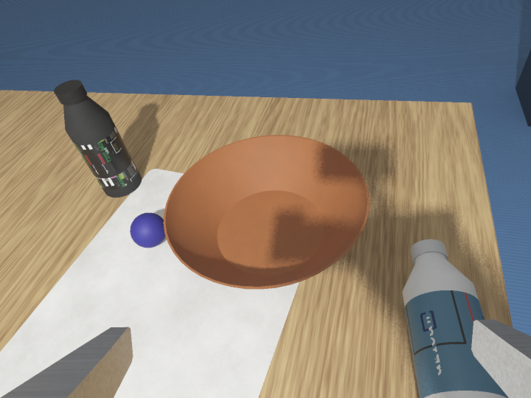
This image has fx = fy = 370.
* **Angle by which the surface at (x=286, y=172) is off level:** 47°
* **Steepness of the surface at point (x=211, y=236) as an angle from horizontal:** 44°
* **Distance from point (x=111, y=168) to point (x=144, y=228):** 4.3 inches
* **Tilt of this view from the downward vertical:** 44°
